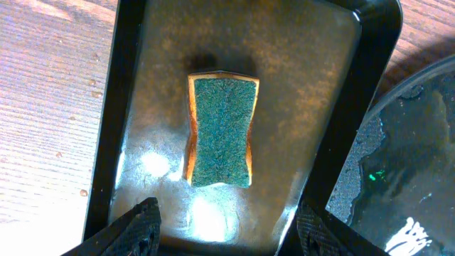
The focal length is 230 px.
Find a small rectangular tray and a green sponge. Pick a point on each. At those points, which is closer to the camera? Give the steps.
Small rectangular tray: at (313, 45), depth ≈ 19.6 cm
Green sponge: at (223, 92), depth ≈ 16.8 cm
Comparison: 16.8 < 19.6
Closer to the camera: green sponge
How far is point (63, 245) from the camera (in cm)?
22.1
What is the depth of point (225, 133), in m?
0.18
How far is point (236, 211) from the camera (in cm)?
23.0
